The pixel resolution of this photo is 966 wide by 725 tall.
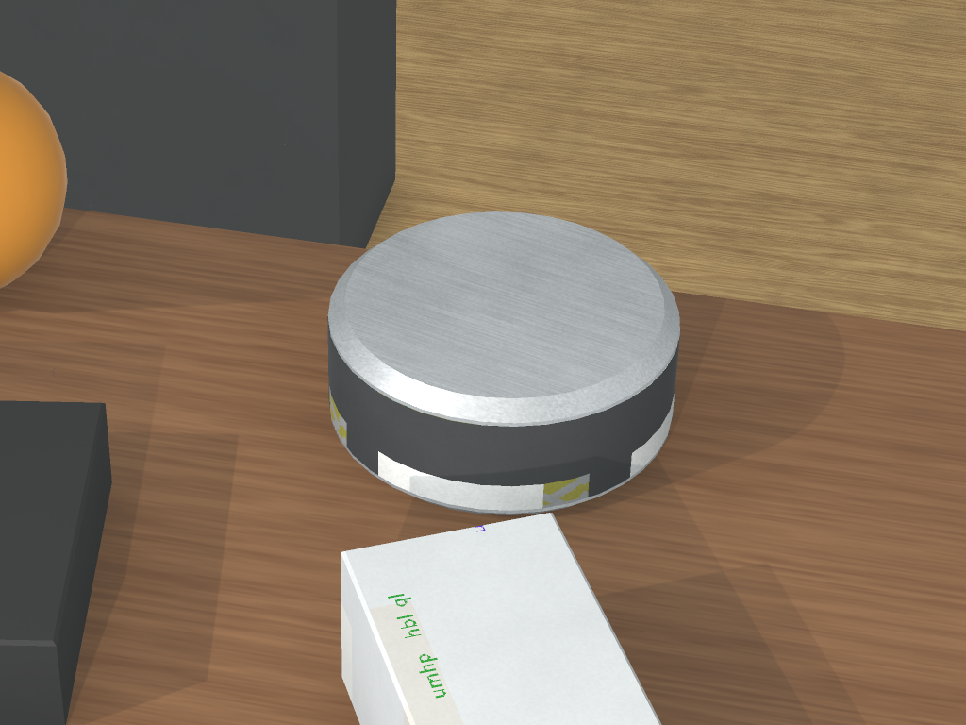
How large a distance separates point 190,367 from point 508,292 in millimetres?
88

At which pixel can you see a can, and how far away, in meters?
(502, 362), 0.563 meters

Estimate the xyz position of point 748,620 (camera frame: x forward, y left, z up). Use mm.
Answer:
(547, -60, -58)

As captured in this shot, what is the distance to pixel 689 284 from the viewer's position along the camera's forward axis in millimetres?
1962

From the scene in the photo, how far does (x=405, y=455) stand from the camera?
566 mm

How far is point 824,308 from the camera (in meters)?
1.940

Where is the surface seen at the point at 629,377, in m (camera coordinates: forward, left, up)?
(0.562, -0.034, -0.003)

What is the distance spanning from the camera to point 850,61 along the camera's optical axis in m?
2.257

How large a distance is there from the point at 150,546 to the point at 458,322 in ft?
0.293

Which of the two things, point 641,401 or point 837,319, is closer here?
point 641,401

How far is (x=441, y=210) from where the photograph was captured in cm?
203.8

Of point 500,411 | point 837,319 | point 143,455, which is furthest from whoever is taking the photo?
point 837,319

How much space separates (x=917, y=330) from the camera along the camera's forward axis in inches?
25.08

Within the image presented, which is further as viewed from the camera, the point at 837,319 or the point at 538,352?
the point at 837,319

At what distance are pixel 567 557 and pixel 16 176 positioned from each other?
189mm

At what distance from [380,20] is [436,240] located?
4.378ft

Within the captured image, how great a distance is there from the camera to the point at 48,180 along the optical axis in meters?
0.615

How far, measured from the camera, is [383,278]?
58.9 cm
